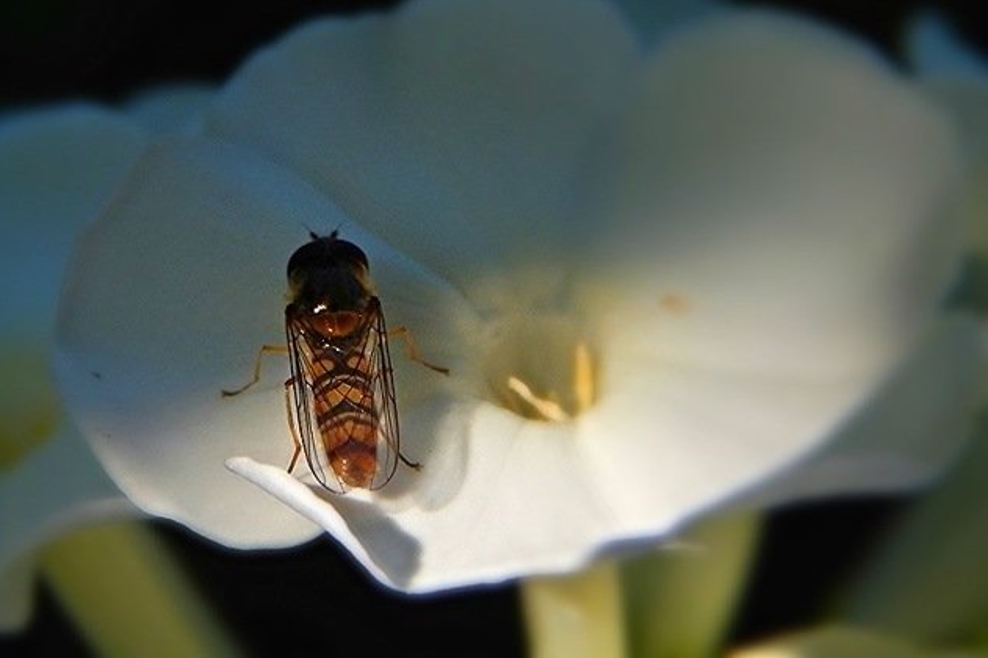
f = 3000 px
> the depth at pixel (x=874, y=276), in cm? Number only.
10.0
> the depth at pixel (x=279, y=171), in cm? Number only.
10.6
> the depth at the fly on flower at (x=338, y=368), in cm? Number only.
10.5
> the depth at the white flower at (x=533, y=274), in cm? Number only.
10.9
> the depth at pixel (x=515, y=503), in cm? Number only.
10.0
> the depth at pixel (x=254, y=431), in cm? Number only.
10.5
